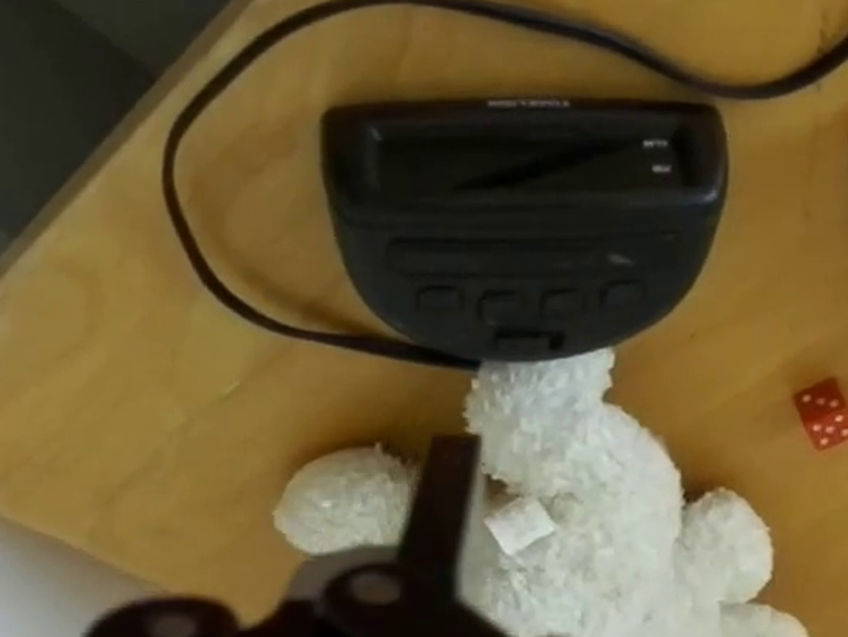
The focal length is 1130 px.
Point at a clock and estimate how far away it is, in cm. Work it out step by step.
Pixel: (524, 201)
Endpoints: (334, 232), (715, 232)
Size in the image = 715 - 334 = 381 px
True size ≈ 9.1 cm
Depth = focal length · true size / size in the image = 1130 · 9.1 / 381 = 27.0 cm
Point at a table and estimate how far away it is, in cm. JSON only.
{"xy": [78, 365], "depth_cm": 33.2}
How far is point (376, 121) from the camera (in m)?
0.272
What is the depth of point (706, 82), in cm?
29.3
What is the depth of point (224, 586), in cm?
40.5
